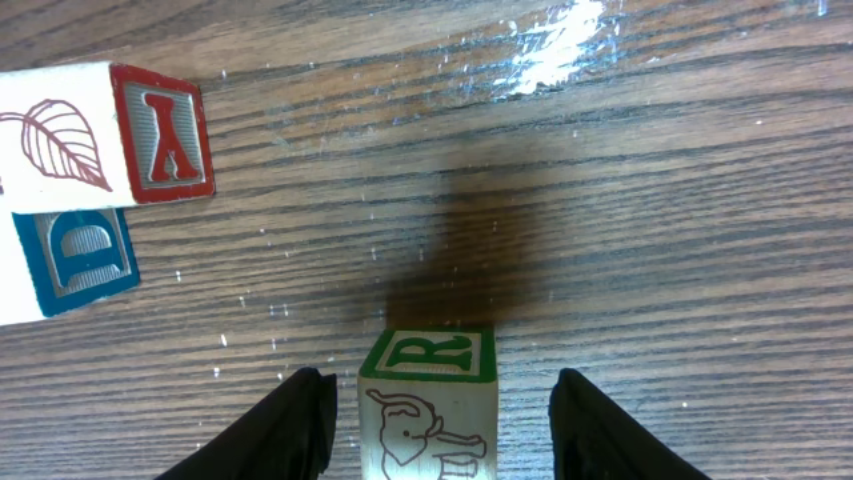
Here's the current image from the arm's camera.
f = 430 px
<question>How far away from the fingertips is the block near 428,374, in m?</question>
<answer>0.008 meters from the fingertips.</answer>
